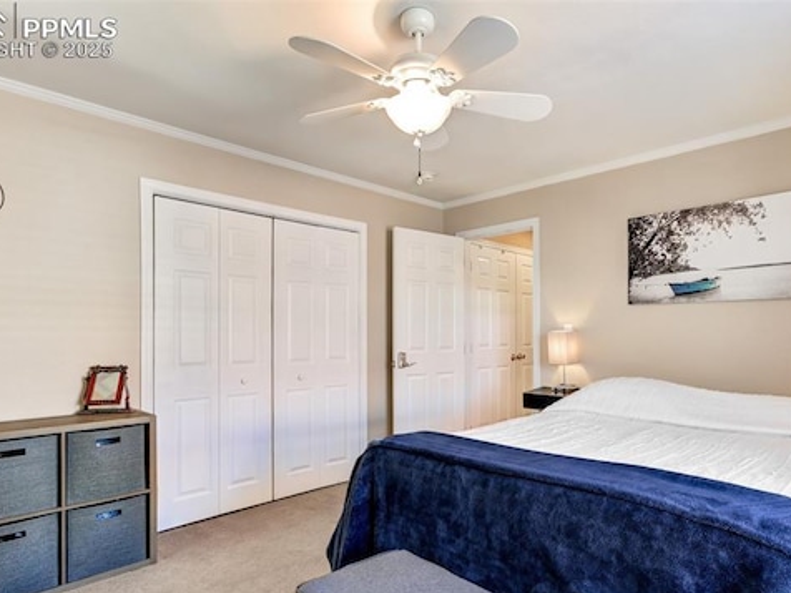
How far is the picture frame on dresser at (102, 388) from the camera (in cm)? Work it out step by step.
Endpoints: (80, 398), (130, 399)
Physical span ~ 27.5 cm
Apparent span = sqrt((130 - 80)**2 + (399 - 398)**2) = 50 px
Focal length ~ 500 px
Depth = focal length * physical span / apparent span = 500 * 27.5 / 50 = 275.0 cm
